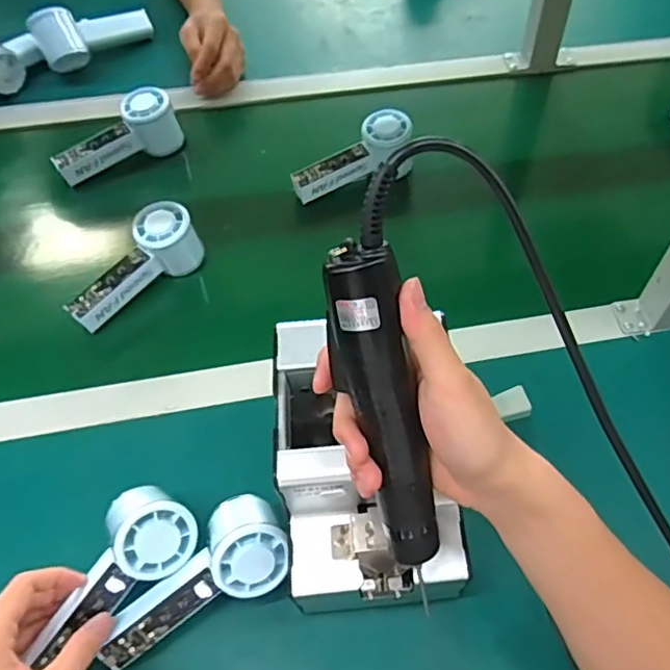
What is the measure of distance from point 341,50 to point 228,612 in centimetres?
75.6

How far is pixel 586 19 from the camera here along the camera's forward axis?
103.8 centimetres

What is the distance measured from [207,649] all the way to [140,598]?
63 mm

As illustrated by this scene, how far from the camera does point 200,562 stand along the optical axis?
18.17 inches

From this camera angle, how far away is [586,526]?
1.091ft

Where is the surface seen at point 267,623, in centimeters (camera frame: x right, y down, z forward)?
(-4.8, 22.3, 46.4)

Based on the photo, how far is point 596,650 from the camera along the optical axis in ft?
1.131

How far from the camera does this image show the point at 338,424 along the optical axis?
343 millimetres

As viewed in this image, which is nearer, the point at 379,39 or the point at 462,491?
the point at 462,491

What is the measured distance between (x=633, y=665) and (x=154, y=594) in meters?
0.331

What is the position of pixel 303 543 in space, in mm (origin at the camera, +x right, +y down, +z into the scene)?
(-19, 147, 422)

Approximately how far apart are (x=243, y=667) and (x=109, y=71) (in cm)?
79.0

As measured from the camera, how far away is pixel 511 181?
0.986 meters

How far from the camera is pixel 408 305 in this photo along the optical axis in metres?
0.305

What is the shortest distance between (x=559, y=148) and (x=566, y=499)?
74.4 centimetres

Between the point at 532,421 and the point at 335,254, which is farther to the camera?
the point at 532,421

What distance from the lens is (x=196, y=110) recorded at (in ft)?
2.752

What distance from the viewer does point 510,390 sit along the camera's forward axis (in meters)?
0.545

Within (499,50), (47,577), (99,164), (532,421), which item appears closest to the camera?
(47,577)

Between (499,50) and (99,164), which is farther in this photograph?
(499,50)

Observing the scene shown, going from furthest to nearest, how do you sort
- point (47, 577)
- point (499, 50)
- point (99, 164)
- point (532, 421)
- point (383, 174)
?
point (499, 50) → point (99, 164) → point (532, 421) → point (47, 577) → point (383, 174)

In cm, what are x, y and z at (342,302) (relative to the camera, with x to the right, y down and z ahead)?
(0.6, -1.6, 30.3)

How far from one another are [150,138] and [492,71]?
1.553 ft
